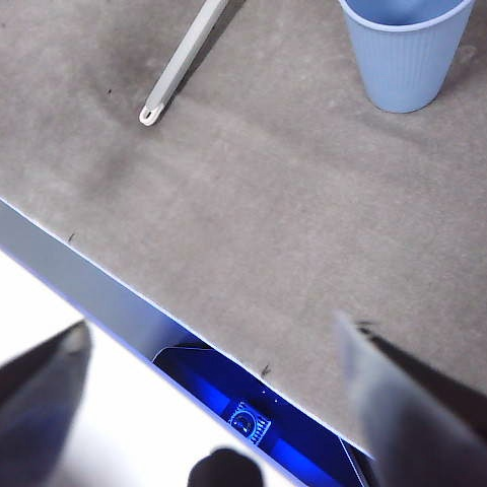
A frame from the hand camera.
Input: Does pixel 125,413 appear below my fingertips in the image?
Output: yes
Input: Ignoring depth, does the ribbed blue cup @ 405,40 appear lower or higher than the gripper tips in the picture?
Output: higher
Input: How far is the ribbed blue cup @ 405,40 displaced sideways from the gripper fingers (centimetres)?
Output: right by 11.2
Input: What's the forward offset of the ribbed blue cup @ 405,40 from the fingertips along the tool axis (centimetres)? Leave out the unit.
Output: 19.8
